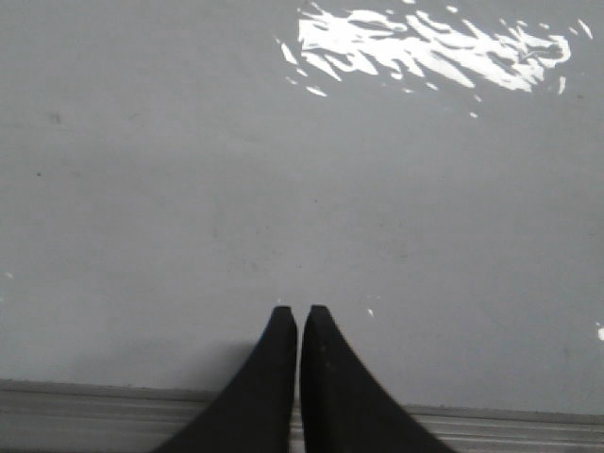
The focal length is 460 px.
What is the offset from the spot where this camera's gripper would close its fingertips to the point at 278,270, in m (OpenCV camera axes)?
(-0.007, -0.014, 0.027)

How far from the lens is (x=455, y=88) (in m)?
0.157

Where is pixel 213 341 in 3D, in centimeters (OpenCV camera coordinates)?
(-2.7, 4.0, 14.1)

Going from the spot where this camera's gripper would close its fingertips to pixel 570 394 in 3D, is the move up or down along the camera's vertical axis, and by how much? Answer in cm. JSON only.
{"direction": "down", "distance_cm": 2.7}

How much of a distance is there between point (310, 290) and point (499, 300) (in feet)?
0.200

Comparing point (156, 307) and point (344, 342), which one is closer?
point (344, 342)

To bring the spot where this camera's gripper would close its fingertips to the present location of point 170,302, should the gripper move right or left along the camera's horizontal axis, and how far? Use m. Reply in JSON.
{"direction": "left", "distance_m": 0.039}

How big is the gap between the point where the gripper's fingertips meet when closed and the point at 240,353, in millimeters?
32

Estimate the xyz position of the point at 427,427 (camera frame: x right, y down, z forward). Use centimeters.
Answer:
(3.8, 6.7, 14.2)

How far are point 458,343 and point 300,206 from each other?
0.066m

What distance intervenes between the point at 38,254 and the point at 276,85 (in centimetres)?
8.8

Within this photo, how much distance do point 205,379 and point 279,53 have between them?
0.104 metres

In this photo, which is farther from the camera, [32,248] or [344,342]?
[32,248]

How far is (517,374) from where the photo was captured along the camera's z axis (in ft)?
0.489

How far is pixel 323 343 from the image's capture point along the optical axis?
0.302ft

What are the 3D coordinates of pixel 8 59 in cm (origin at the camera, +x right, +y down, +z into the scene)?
(-8.7, -4.4, 13.9)

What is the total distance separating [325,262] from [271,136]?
0.043 meters

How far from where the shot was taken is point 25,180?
0.452ft

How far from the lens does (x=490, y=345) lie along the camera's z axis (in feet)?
0.488

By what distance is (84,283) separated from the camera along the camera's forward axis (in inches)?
5.44

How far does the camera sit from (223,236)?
5.62 inches

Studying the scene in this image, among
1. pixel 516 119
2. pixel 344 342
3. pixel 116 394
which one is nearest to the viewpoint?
pixel 344 342

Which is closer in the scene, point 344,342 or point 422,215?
point 344,342

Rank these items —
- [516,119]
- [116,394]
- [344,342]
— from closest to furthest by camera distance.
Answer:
1. [344,342]
2. [116,394]
3. [516,119]

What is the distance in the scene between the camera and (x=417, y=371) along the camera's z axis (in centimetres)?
14.6

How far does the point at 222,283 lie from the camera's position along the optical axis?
14.2 cm

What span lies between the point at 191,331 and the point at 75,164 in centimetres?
6.1
